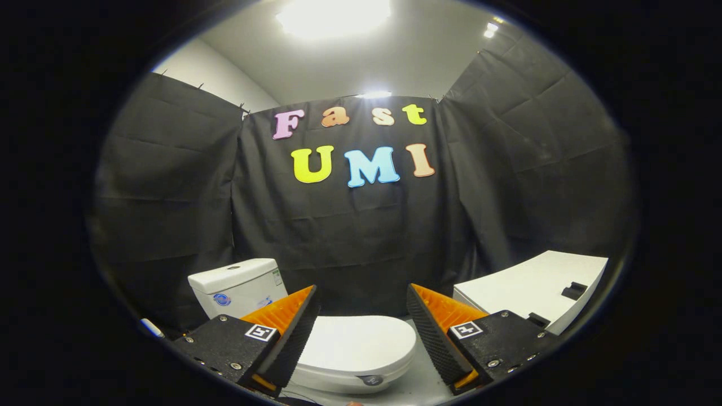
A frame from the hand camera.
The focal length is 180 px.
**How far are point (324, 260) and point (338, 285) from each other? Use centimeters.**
22.9 centimeters

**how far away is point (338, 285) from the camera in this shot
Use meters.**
1.144 meters

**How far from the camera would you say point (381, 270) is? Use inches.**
45.9 inches

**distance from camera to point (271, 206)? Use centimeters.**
115.0 centimeters

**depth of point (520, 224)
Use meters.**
0.722 meters

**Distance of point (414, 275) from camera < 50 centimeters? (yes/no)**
no

